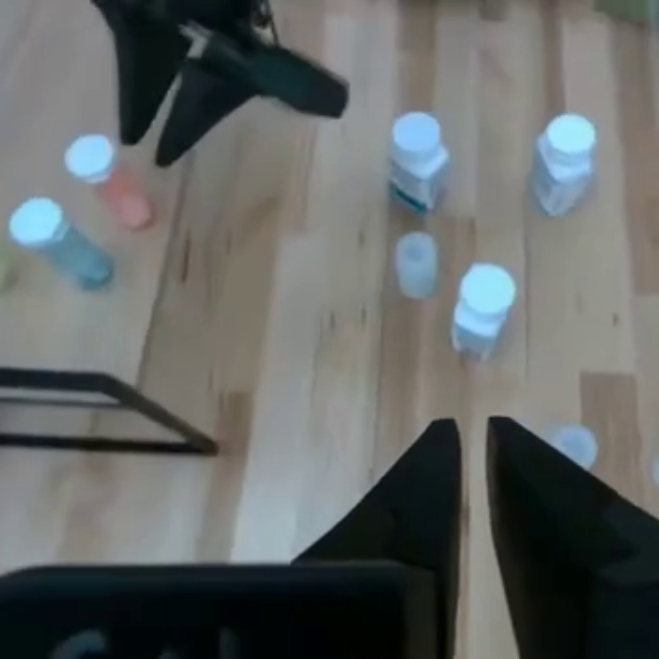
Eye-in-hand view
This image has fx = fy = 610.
For the small white-capped bottle at pixel (564, 157) to get to the pale blue white-capped bottle at pixel (43, 231), it must be dragged across the image to the left.
Carrying the small white-capped bottle at pixel (564, 157) to the orange-bodied bottle at pixel (94, 166) means a horizontal move to the left in the frame.
The depth of the pale blue white-capped bottle at pixel (43, 231) relative to the small white-capped bottle at pixel (564, 157), from the camera's perspective: closer.
Compared with the small white-capped bottle at pixel (564, 157), the orange-bodied bottle at pixel (94, 166) is, in distance from the camera, closer.
